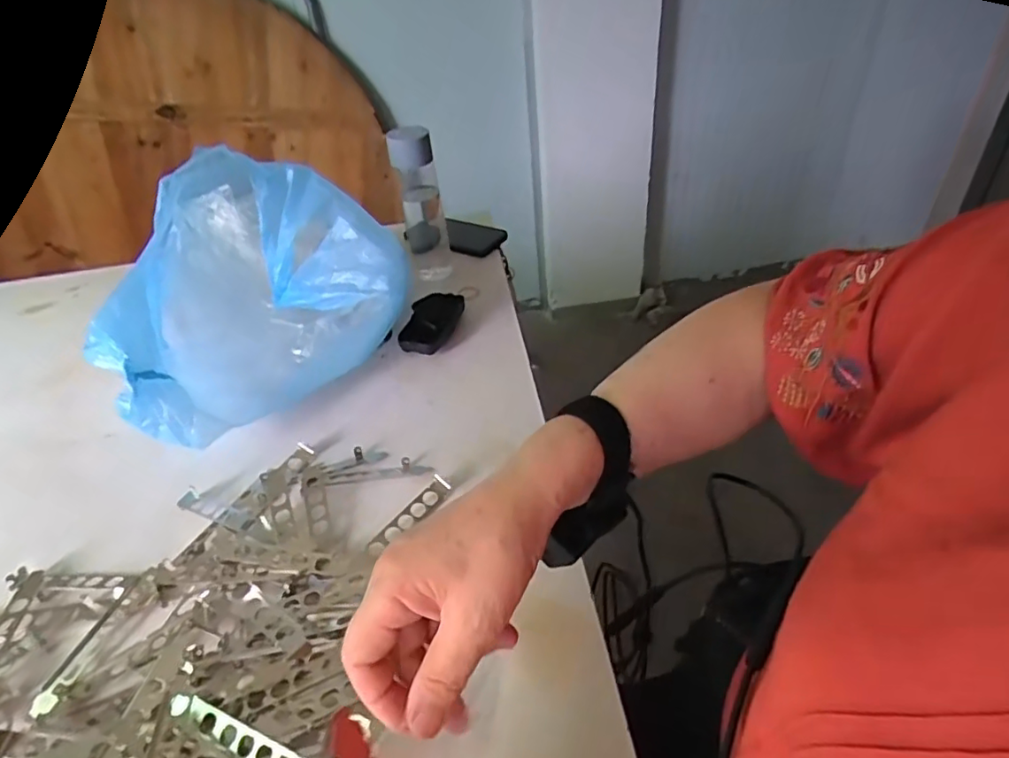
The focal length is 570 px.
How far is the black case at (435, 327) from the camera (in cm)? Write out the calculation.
Opposite edges: (445, 293), (417, 353)
True size: about 8.1 cm
Apparent size = sqrt((445 - 417)^2 + (353 - 293)^2) = 66 px
Distance = focal length * true size / apparent size = 570 * 8.1 / 66 = 70.0 cm
